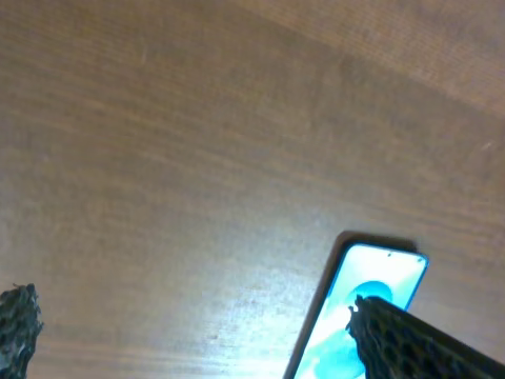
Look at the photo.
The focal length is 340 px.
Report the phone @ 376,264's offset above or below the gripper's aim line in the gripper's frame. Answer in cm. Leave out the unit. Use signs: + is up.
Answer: -9.5
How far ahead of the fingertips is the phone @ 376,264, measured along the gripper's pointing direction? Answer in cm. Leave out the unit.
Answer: 14.0
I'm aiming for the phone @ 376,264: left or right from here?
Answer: right
